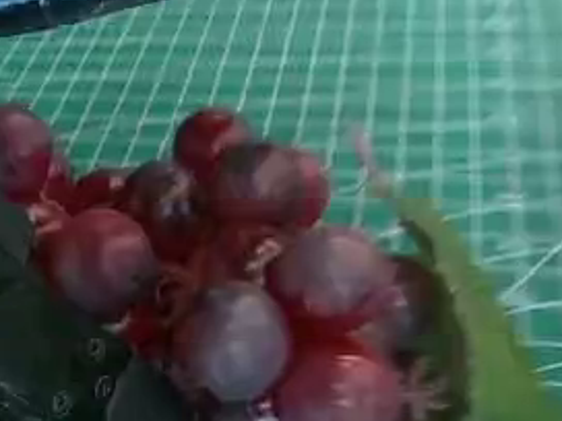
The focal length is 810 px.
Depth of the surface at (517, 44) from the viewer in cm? 25.8
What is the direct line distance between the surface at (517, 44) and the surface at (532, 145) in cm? 4.8
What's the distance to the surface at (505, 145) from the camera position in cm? 22.6
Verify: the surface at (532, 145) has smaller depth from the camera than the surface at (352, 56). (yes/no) Yes.
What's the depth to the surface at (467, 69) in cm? 25.1
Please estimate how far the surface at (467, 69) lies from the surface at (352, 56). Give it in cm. 3.6
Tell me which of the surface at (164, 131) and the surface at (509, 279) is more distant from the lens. surface at (164, 131)
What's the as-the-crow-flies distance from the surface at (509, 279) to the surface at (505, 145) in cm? 4.8
